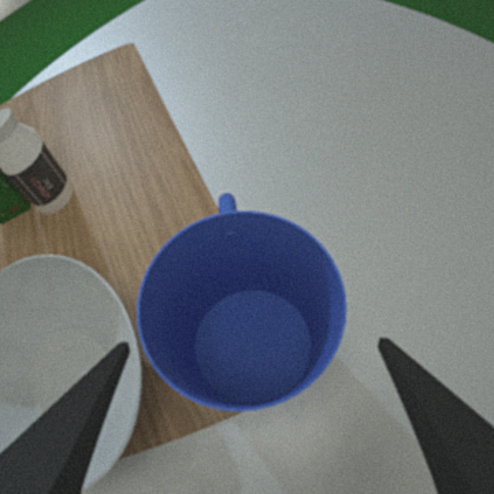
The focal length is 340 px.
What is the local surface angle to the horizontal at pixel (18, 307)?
50 deg

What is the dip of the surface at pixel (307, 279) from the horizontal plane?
89 deg

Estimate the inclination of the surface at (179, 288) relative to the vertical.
1 deg

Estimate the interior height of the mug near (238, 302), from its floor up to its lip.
10.1 centimetres

